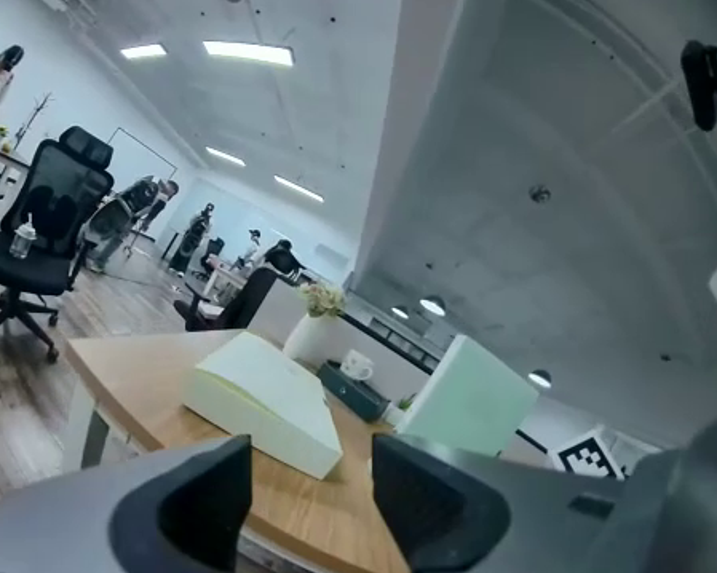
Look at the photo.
closest to lens, the spot at x=117, y=265 or the spot at x=254, y=382	the spot at x=254, y=382
farther from lens, the spot at x=444, y=460 or the spot at x=516, y=288	the spot at x=516, y=288
depth to the spot at x=241, y=206	5.06 m
camera range to the spot at x=275, y=267	1.57 m
viewer distance to the spot at x=245, y=107	3.40 m
measured distance the spot at x=117, y=265 to the spot at x=245, y=107	3.29 m
